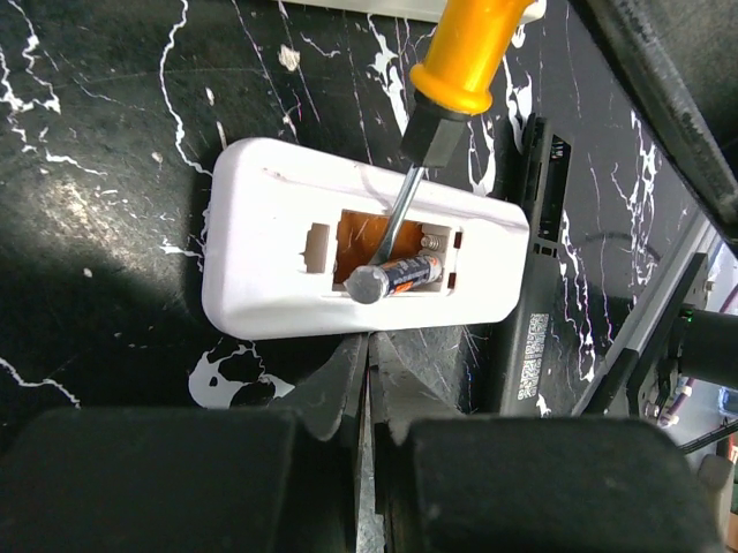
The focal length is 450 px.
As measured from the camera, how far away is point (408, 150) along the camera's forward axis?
0.108 meters

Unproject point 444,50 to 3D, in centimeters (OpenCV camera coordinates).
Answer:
(1.5, -4.6, 9.0)

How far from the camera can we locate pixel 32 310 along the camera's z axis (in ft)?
0.299

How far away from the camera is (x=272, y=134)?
4.79 inches

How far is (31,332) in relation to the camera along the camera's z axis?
9.1 centimetres

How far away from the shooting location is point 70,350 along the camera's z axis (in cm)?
9.7

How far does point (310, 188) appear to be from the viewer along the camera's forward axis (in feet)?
0.365

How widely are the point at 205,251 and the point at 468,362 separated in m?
0.131

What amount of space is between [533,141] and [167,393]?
0.175 m

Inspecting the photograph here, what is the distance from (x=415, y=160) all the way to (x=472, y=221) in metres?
0.050

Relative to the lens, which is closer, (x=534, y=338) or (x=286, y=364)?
(x=286, y=364)

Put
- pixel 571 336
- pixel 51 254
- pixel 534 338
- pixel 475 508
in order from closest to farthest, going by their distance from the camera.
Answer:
pixel 475 508 < pixel 51 254 < pixel 534 338 < pixel 571 336

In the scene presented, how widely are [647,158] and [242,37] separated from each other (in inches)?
12.41

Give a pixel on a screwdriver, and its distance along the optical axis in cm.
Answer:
(467,59), 8.9 cm

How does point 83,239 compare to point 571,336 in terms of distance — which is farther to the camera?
point 571,336

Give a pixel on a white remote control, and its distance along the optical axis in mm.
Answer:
(266, 265), 108 mm

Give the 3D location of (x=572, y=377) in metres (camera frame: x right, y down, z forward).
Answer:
(0.128, 0.061, 0.284)

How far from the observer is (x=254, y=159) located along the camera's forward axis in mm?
103

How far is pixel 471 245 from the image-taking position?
0.153 m
